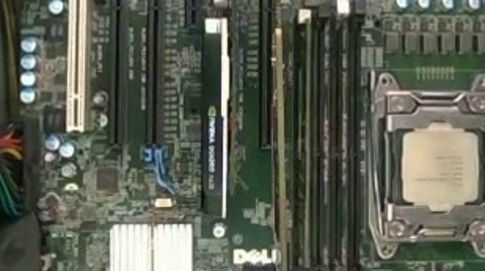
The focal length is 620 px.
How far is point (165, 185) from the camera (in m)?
0.34
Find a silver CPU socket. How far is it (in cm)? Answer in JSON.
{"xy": [438, 166], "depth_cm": 34.1}
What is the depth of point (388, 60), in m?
0.35
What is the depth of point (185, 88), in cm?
34.1
